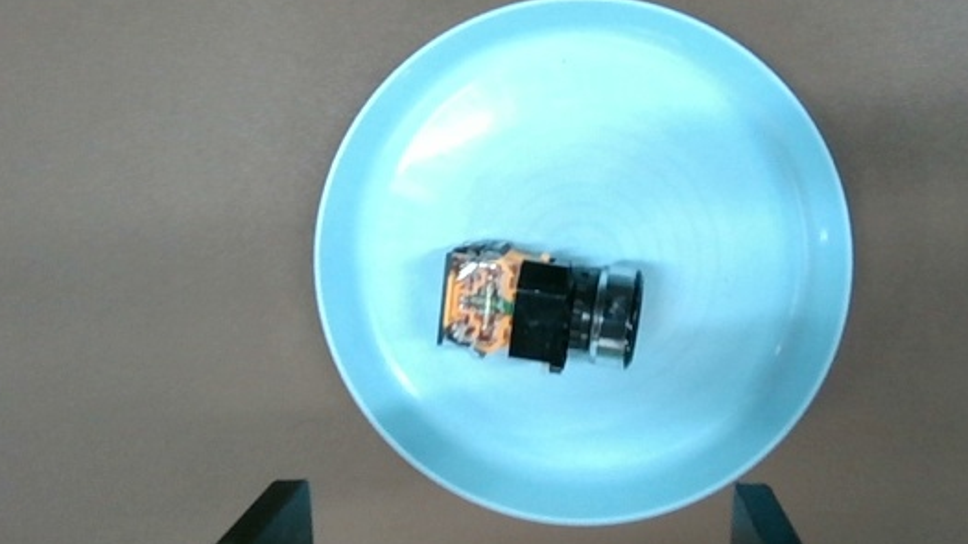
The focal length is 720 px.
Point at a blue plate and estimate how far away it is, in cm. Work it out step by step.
Pixel: (747, 115)
Edge pixels: (314, 260), (850, 260)
Span in pixels = 850 - 314 = 536 px
Physical span ≈ 18.6 cm
Distance = focal length × physical span / span in pixels = 720 × 18.6 / 536 = 25.0 cm
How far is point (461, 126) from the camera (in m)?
0.253
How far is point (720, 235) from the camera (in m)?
0.258
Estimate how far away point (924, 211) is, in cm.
26.1
